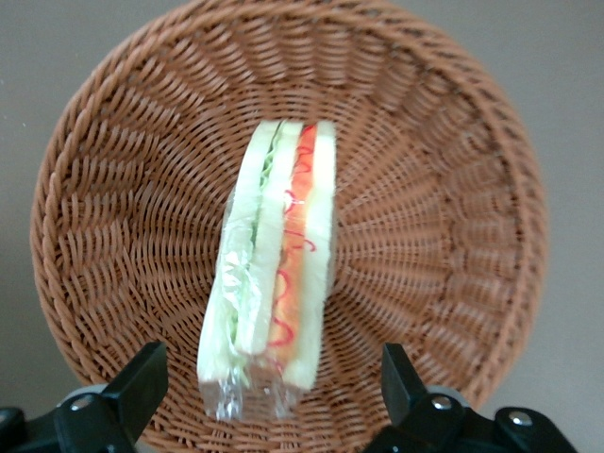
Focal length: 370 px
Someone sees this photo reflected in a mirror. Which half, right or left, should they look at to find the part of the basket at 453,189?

left

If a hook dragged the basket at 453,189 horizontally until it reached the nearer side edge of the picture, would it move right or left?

right

